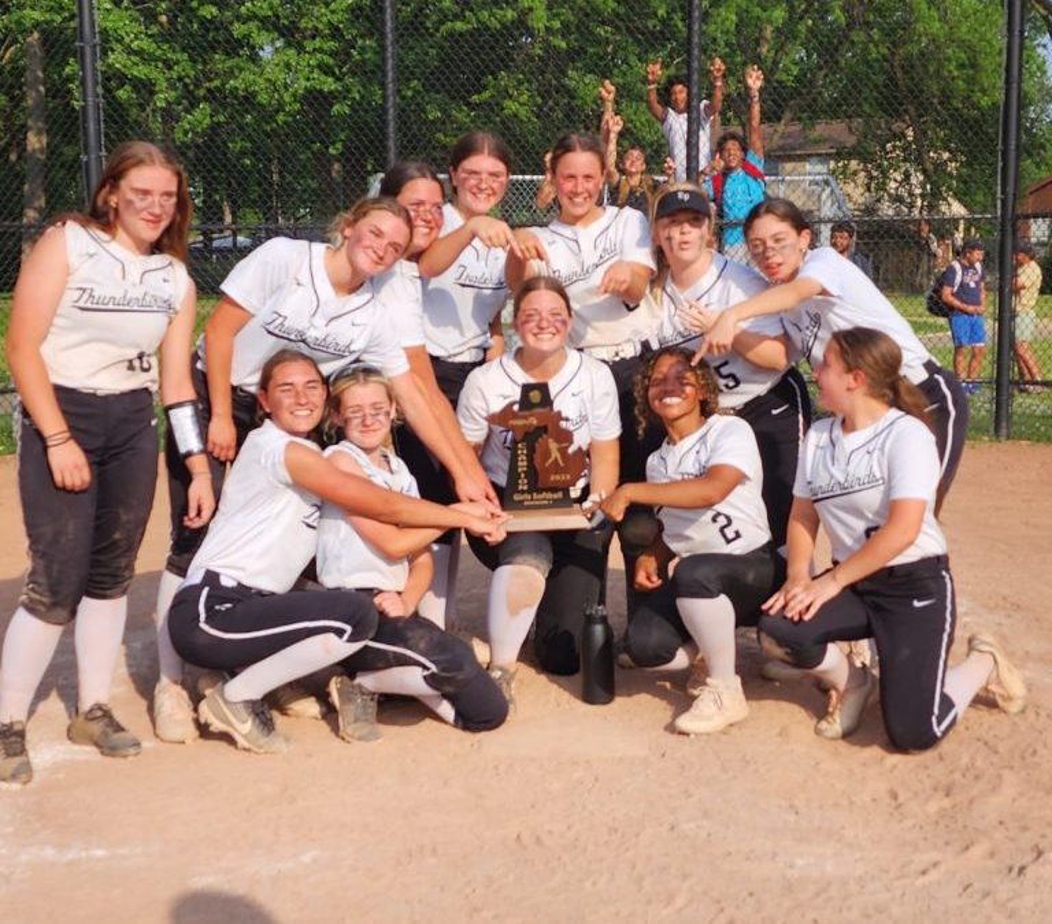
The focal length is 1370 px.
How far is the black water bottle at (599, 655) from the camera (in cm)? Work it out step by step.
Edges: (596, 605), (599, 706)
Physical size ≈ 33.0 cm
Size in pixels = sqrt((599 - 596)^2 + (706 - 605)^2) = 101 px
Distance from the camera = focal length * physical size / size in pixels = 1370 * 33.0 / 101 = 447.6 cm
